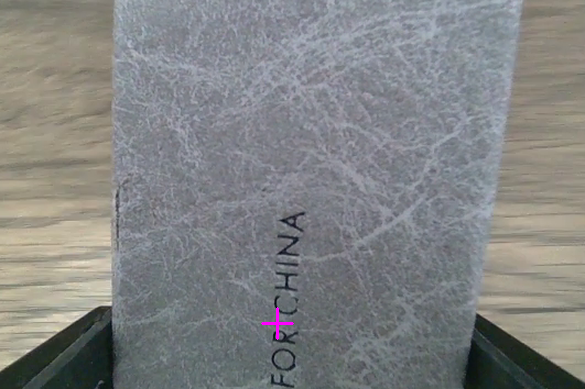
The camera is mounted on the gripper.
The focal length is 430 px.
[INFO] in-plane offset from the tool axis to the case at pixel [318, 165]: right by 0.006 metres, up by 0.042 metres
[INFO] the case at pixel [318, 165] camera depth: 0.073 metres
